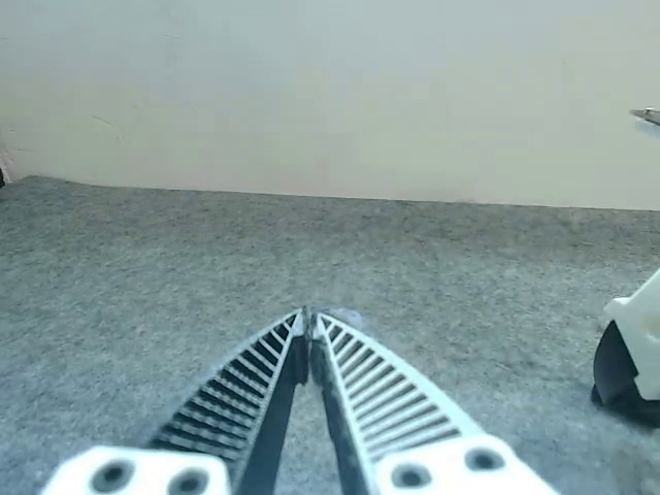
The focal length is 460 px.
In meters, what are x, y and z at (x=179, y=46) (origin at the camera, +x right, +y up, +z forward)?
(-0.140, 0.186, 0.434)

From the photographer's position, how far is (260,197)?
48.9 cm

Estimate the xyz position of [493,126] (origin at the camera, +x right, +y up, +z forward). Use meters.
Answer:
(0.148, 0.109, 0.422)

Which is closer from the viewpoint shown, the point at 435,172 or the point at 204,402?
the point at 204,402

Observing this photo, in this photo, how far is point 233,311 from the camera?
13.17 inches

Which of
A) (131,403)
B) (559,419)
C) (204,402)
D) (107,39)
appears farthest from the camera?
(107,39)

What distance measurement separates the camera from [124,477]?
0.229 feet

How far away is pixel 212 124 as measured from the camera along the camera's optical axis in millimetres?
469

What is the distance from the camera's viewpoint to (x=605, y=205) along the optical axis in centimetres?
44.1

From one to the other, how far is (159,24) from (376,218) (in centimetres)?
26.7

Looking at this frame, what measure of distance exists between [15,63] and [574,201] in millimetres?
573

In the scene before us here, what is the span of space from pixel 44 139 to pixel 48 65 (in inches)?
3.41

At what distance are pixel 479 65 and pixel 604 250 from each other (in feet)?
0.609

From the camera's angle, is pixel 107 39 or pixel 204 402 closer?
pixel 204 402

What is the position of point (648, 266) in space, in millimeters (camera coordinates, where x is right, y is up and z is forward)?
(246, -15, 360)

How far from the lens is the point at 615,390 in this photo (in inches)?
7.82

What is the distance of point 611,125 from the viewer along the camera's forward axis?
40.4 centimetres

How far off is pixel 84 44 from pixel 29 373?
1.052ft

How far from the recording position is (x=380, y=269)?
1.219ft

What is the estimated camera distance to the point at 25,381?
287 mm

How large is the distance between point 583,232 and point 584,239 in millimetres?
12

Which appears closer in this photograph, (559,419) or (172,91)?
(559,419)

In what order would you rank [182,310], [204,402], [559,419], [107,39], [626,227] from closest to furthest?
1. [204,402]
2. [559,419]
3. [182,310]
4. [626,227]
5. [107,39]
